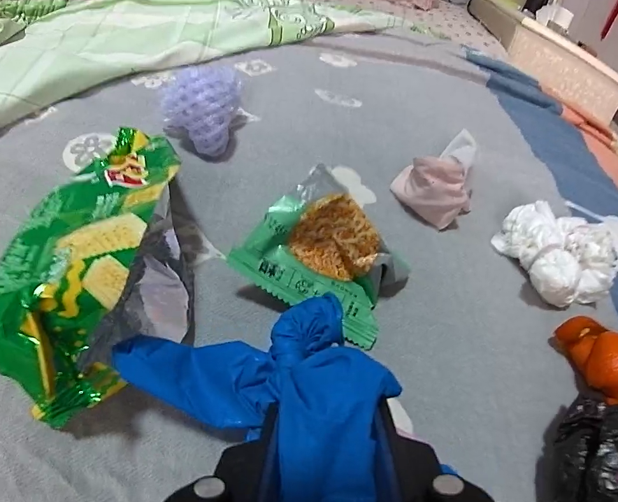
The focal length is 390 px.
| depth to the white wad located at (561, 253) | 0.22 metres. |
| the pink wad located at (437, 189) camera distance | 0.24 metres. |
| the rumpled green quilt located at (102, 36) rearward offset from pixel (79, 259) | 0.30 metres. |
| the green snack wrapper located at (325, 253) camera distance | 0.18 metres. |
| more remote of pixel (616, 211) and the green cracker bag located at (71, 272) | Pixel (616, 211). |
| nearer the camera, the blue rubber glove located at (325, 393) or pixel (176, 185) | The blue rubber glove located at (325, 393). |
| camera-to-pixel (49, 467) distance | 0.11 metres. |
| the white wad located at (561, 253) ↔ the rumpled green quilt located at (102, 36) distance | 0.56 metres. |
